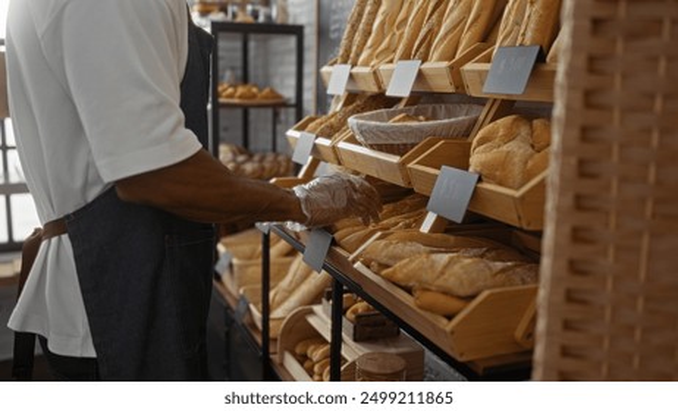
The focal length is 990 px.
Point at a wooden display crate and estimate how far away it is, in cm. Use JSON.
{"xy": [467, 325], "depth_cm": 223.7}
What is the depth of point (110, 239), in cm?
240.6
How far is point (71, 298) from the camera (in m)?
2.46
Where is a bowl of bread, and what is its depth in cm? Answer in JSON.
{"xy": [413, 125], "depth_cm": 274.4}
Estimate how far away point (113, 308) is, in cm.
243.5
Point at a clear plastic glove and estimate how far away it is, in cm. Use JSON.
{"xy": [338, 200], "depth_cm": 280.5}
